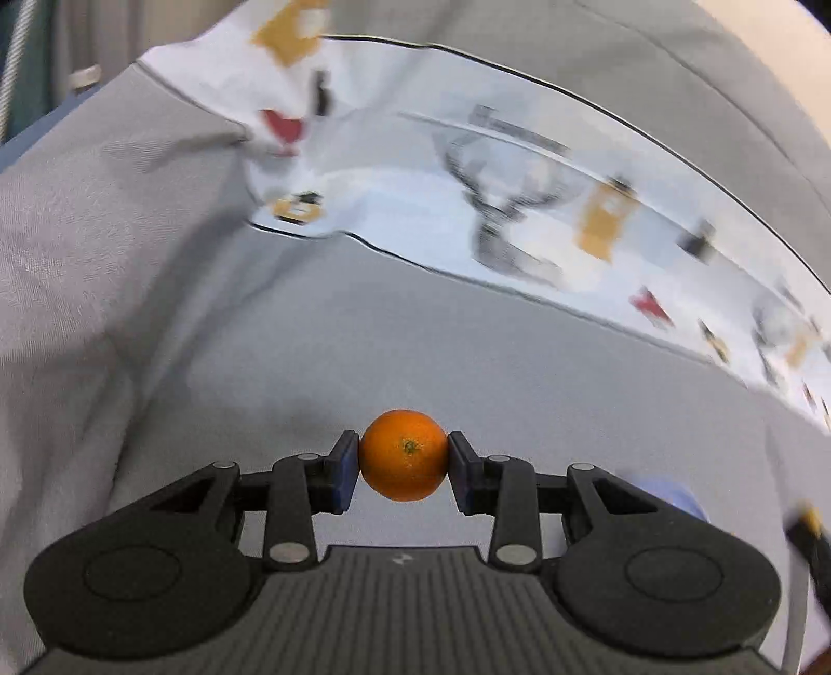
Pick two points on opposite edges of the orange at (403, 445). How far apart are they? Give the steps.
Physical size: about 3.5 cm
Opposite edges: (403, 409), (403, 500)
Size in the image = 500 - 409 = 91 px
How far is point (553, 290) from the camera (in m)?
0.42
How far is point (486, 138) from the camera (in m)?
0.41
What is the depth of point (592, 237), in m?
0.48
